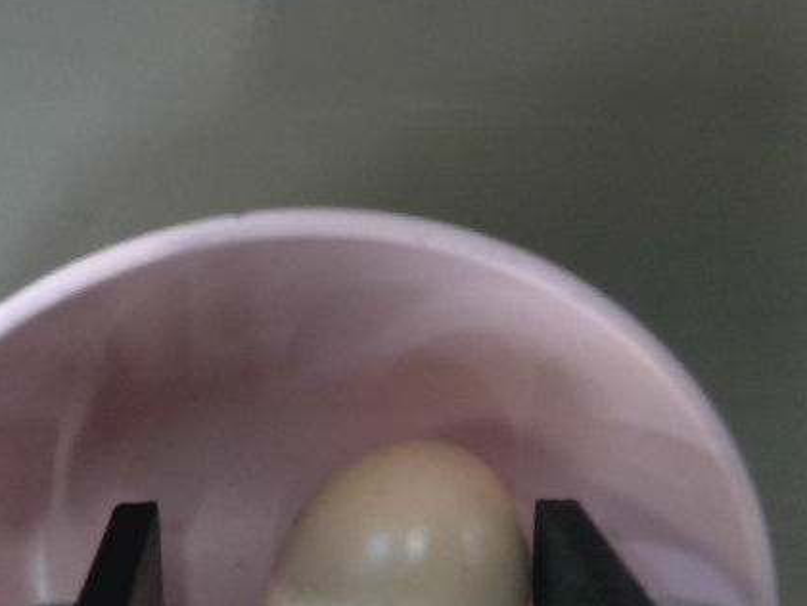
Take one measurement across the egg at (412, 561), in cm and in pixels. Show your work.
Real size ≈ 4.0 cm
Edge pixels: (276, 561), (528, 561)
Size in the image = 528 − 276 = 252 px
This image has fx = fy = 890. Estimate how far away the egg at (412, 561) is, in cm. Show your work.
Depth = focal length × real size ÷ size in the image = 890 × 4.0 ÷ 252 = 14.1 cm
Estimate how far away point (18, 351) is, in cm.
13.1
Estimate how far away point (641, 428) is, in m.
0.134
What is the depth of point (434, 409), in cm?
15.8
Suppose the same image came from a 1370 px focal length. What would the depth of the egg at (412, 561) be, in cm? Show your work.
Depth = focal length × real size ÷ size in the image = 1370 × 4.0 ÷ 252 = 21.7 cm
